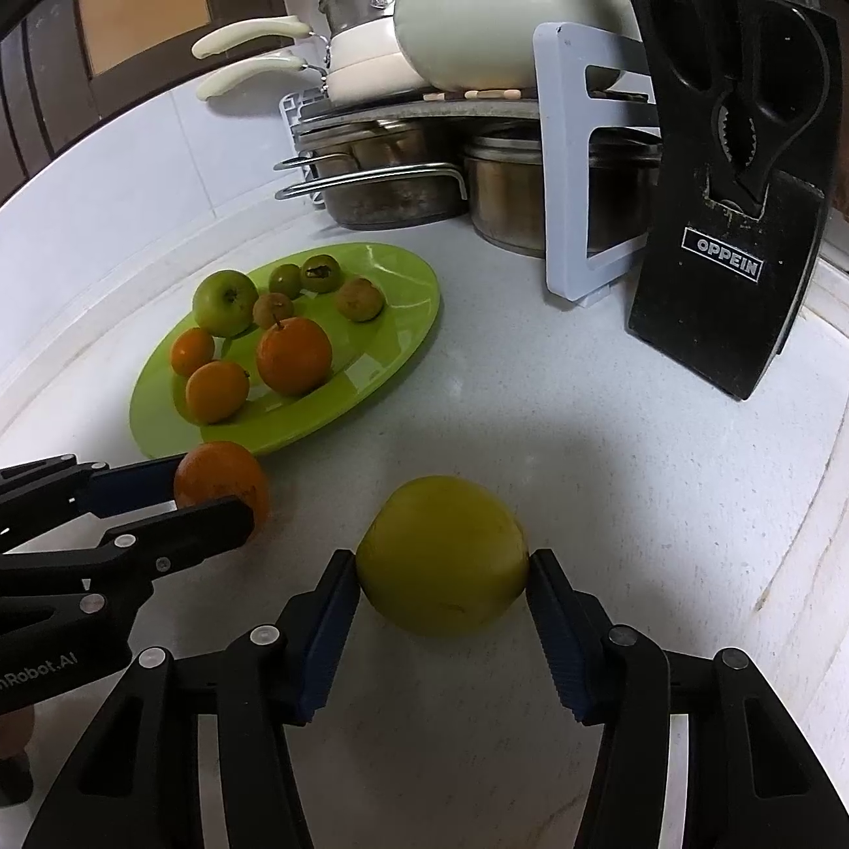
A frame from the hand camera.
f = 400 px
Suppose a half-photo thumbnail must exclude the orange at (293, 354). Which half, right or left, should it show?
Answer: right
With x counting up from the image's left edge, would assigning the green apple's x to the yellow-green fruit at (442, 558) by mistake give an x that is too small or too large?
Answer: too small
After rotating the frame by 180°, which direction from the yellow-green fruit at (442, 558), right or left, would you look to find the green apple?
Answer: right
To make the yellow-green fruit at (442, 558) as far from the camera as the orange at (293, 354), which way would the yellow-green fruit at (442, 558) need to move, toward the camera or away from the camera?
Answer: away from the camera
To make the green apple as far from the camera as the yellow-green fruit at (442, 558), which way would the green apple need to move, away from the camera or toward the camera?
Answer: toward the camera
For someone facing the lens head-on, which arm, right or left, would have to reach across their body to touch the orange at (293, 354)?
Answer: left
